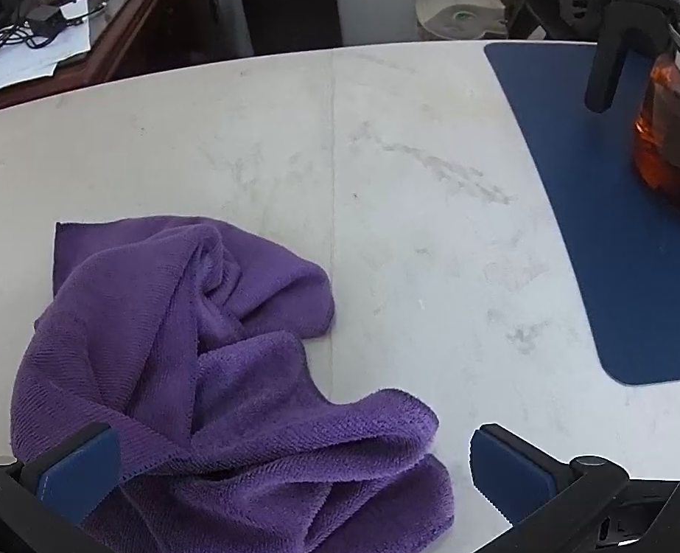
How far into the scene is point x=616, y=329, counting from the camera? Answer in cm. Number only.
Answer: 30.3
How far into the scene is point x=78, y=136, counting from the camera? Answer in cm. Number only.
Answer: 50.5
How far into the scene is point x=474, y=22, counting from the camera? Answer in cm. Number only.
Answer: 179.9
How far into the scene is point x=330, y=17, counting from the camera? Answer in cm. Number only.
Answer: 170.1
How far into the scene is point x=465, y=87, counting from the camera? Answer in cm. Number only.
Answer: 48.0
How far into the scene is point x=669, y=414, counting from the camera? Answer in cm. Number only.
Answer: 26.3
